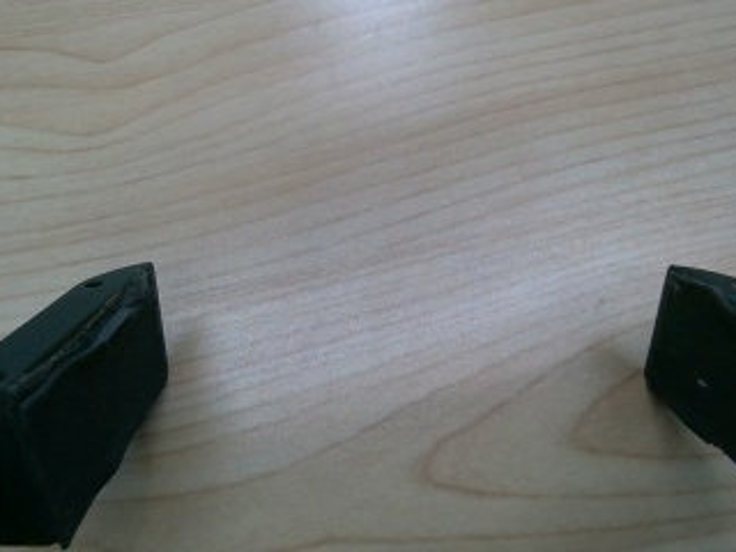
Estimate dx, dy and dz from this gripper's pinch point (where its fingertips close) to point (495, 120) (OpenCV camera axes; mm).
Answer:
(24, -40, 11)

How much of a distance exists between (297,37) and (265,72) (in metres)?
0.01

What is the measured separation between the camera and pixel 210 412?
0.09 meters

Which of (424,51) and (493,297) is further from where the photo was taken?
(424,51)

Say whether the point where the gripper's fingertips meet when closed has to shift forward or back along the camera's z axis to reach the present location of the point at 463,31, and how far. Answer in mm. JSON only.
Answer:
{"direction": "forward", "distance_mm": 24}

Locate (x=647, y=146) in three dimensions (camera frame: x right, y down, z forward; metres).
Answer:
(0.067, -0.031, 0.121)

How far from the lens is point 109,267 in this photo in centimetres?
10.5

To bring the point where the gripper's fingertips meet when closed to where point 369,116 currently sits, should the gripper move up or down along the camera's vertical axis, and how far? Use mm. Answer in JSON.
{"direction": "up", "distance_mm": 41}

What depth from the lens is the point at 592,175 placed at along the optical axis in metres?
0.12

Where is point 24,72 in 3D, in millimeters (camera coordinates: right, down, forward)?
(-89, -53, 126)

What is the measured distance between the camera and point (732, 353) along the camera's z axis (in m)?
0.07

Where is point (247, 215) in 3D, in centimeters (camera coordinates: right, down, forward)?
(-2.7, -1.4, 11.0)

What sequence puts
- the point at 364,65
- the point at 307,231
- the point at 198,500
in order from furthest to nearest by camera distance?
the point at 364,65
the point at 307,231
the point at 198,500

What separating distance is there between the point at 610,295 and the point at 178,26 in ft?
0.42

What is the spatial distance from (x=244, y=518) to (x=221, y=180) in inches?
2.80

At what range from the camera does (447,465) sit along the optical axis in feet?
0.30

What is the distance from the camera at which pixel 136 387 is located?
0.07m

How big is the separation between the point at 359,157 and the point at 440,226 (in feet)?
0.08

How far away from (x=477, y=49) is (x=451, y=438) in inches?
3.91

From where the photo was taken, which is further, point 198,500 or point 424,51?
point 424,51

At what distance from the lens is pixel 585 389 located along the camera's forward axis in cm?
9.7

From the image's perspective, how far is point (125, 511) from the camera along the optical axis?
86 millimetres

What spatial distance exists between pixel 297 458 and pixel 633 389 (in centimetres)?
6.5

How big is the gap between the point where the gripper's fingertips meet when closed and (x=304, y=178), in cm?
3.3

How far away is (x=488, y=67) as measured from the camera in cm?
13.0

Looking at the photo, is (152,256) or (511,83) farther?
(511,83)

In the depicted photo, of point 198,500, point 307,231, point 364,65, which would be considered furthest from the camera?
point 364,65
